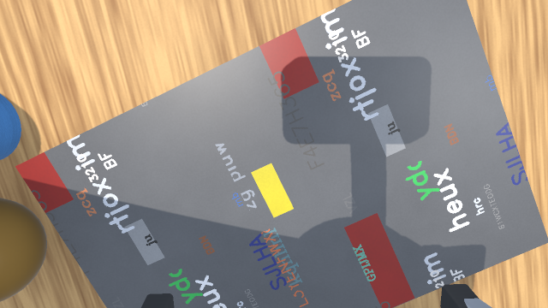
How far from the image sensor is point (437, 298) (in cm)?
20.6

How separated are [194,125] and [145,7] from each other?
0.06 metres

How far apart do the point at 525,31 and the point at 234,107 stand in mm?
135

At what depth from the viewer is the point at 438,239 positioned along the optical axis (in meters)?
0.18

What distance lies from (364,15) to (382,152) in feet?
0.20

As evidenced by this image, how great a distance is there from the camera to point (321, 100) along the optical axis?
17.0cm

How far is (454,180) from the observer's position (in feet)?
0.59

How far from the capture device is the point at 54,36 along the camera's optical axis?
17.4 centimetres

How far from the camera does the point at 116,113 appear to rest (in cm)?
18.2

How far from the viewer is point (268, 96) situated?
169 millimetres

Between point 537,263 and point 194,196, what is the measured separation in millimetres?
178

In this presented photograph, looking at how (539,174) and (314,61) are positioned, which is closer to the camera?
(314,61)

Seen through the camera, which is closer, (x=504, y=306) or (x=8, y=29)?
(x=8, y=29)

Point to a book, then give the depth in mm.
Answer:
[303, 172], 177 mm

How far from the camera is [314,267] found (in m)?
0.19

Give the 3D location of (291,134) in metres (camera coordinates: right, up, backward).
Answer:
(0.008, 0.008, -0.173)

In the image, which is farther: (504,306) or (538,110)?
(504,306)

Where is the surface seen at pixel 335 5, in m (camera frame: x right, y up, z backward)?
(0.027, 0.066, -0.173)
